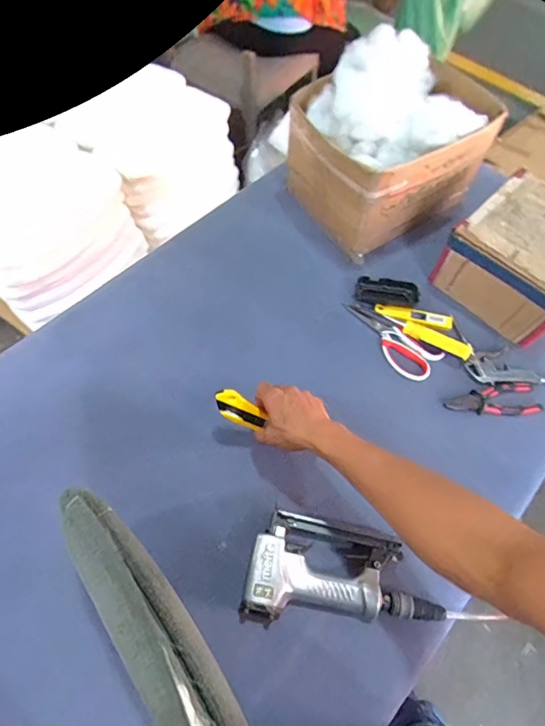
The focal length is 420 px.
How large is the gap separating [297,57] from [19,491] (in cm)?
186.1

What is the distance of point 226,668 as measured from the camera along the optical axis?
51.9 centimetres

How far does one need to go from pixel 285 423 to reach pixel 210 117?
4.421 feet

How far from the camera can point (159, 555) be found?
571 mm

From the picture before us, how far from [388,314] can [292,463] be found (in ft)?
1.036

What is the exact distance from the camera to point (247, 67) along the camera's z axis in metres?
1.532

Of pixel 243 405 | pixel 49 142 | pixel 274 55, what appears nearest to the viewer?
pixel 243 405

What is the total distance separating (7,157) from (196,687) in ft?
5.263

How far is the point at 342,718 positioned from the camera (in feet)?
1.633

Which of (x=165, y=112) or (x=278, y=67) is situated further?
(x=278, y=67)

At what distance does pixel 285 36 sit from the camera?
63.83 inches

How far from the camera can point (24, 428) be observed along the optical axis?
67.7 cm

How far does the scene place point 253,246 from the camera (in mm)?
851

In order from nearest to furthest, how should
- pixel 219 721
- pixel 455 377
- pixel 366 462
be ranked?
pixel 219 721
pixel 366 462
pixel 455 377

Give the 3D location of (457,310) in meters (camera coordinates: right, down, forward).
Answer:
(0.326, -0.093, 0.736)

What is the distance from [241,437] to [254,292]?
30.0 cm

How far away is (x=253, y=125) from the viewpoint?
1.686 m

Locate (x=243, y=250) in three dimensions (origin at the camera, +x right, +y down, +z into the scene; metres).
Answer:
(-0.060, -0.230, 0.855)

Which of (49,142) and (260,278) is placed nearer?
(260,278)

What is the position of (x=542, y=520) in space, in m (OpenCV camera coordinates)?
(0.826, 0.482, 1.276)

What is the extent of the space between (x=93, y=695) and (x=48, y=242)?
115.3 centimetres

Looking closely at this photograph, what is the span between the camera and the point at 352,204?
724 mm

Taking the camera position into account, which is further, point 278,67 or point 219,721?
point 278,67
